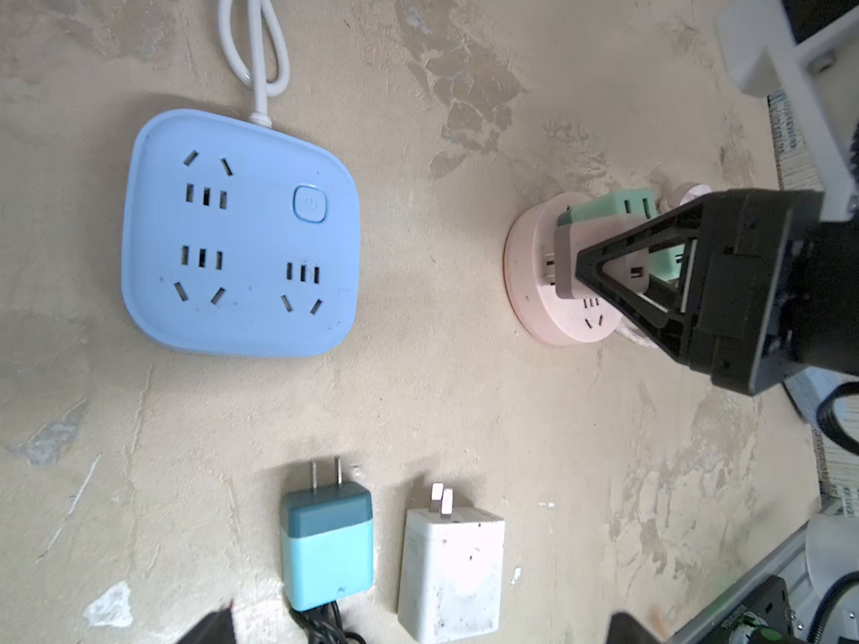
Input: How much does the wrist need to advance for the fingertips to be even with the white plug seen at (453, 573) in centimeters?
Output: 8.4 centimetres.
Input: Compute the lateral displacement of the teal plug seen at (326, 542) from the center of the fingertips. (in centimeters)
Output: Left: 4.7 centimetres.
Input: does the gripper need to shift right to line up with the white plug seen at (453, 573)
Reply YES or NO.
Output: YES.
Input: I'd like the distance from the camera to the teal plug seen at (326, 542). (in centimeters)
Output: 19.5 centimetres.
